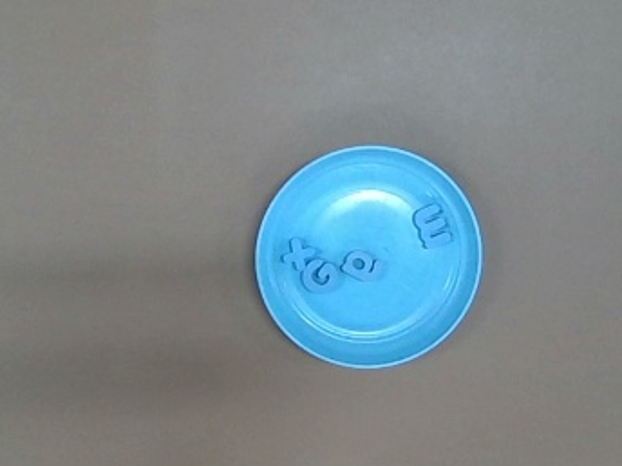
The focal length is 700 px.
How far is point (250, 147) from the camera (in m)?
0.620
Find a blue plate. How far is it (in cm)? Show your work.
Location: (369, 233)
Endpoints: (255, 257), (481, 257)
Apparent size = 481 - 255 = 226 px
Real size ≈ 19.8 cm
Depth = focal length * real size / apparent size = 700 * 19.8 / 226 = 61.3 cm
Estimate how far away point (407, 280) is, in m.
0.634
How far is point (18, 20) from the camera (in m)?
0.603
